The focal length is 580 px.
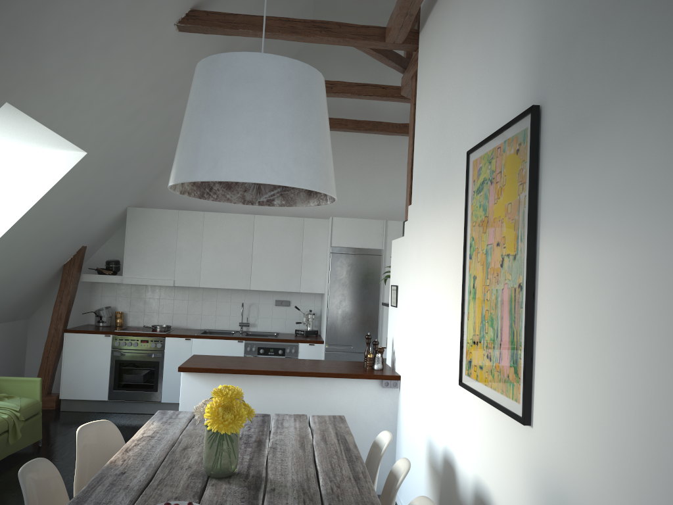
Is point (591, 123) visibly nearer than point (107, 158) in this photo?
Yes

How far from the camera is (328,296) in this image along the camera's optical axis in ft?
22.2

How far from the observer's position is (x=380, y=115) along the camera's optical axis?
7.69m

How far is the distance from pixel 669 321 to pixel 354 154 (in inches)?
254

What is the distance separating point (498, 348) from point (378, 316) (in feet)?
14.4

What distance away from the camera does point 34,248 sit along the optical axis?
221 inches

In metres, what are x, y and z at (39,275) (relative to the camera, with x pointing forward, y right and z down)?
(6.29, -3.21, 0.24)

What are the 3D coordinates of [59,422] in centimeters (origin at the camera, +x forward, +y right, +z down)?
(606, -288, 177)

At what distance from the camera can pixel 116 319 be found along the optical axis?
7149 millimetres

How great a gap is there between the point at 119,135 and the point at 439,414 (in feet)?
12.1

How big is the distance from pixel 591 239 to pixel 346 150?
238 inches

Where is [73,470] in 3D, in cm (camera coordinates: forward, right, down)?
(464, -210, 174)

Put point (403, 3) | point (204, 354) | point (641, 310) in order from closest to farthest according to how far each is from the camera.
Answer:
1. point (641, 310)
2. point (403, 3)
3. point (204, 354)

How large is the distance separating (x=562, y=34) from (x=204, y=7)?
337cm

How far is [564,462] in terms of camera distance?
1858 millimetres

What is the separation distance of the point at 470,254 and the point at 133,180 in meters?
4.63

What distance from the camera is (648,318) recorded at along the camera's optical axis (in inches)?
57.8

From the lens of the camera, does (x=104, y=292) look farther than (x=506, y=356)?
Yes

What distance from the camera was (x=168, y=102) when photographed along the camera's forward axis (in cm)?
550

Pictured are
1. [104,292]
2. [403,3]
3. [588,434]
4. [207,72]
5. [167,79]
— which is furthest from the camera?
[104,292]

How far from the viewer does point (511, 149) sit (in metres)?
2.37

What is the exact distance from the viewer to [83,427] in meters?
3.01

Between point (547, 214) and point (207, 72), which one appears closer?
point (547, 214)
